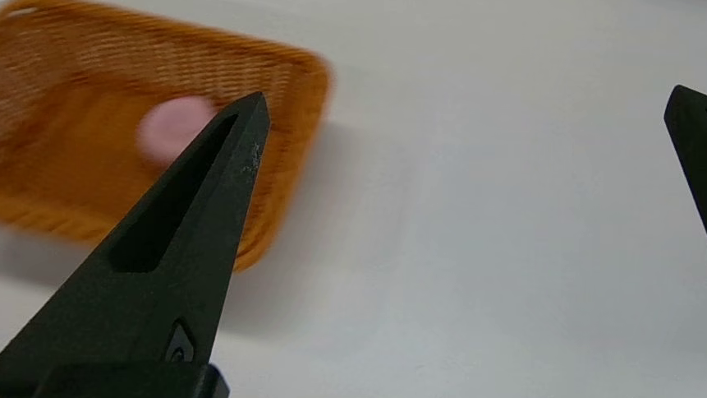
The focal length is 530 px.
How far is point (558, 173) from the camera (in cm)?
46.6
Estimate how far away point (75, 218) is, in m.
0.355
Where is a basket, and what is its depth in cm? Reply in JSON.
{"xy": [14, 75], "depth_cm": 43.3}
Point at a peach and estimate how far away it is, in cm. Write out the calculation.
Pixel: (171, 127)
Opposite edges: (144, 154), (197, 96)
Apparent size = sqrt((197 - 144)^2 + (154 - 96)^2) = 79 px
Real size: about 6.2 cm
Distance from the camera = focal length * real size / apparent size = 530 * 6.2 / 79 = 41.6 cm
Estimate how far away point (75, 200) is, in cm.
41.2
